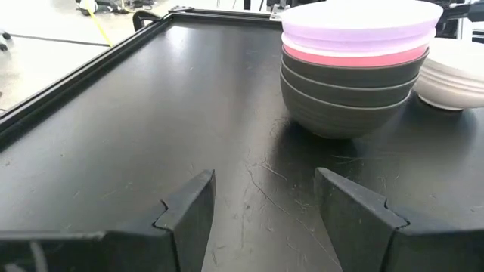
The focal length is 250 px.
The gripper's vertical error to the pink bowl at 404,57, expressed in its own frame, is 0.050 m up.
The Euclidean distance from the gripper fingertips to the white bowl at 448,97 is 0.351 m.
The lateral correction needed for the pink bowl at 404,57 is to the right.
